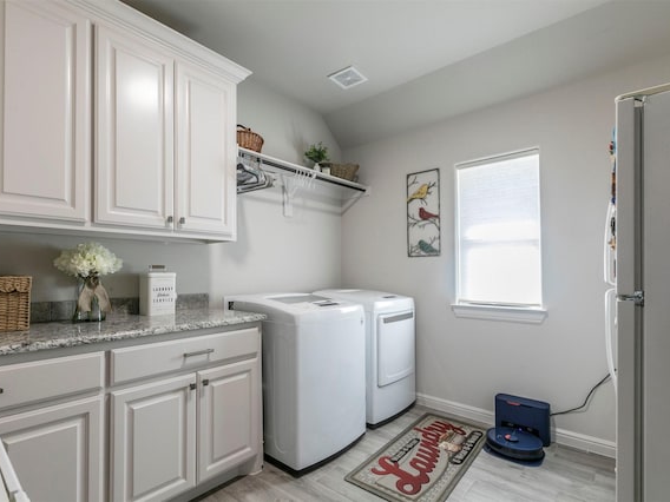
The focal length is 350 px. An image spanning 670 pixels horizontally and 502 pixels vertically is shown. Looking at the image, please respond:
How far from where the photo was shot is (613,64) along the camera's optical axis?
2.25 metres

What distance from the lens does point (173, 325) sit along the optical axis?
1607 mm

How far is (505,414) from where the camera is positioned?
2.48 m

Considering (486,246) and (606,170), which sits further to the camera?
(486,246)

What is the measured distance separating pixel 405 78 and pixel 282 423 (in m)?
2.56

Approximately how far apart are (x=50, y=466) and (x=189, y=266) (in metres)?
1.25

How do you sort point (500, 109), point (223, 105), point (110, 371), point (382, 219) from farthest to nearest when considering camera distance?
1. point (382, 219)
2. point (500, 109)
3. point (223, 105)
4. point (110, 371)

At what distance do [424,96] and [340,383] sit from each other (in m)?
2.25

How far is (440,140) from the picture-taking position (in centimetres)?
299

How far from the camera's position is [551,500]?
184 cm

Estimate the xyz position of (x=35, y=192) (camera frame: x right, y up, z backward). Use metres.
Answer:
(-1.23, 0.24, -1.40)

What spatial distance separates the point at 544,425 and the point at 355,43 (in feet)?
9.16

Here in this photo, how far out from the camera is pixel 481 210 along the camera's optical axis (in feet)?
9.24

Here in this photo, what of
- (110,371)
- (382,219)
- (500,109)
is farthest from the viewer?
(382,219)

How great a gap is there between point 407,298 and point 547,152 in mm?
1464

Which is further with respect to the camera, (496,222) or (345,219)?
(345,219)

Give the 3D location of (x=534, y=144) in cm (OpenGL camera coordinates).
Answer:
(142, 76, -257)

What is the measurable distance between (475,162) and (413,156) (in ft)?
1.79

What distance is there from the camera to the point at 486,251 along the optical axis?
9.17 feet

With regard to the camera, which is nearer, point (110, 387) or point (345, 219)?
point (110, 387)

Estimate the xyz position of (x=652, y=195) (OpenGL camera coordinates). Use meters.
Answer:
(1.01, 0.18, -1.16)

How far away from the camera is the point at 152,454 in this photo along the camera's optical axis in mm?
1520

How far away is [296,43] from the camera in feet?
7.40
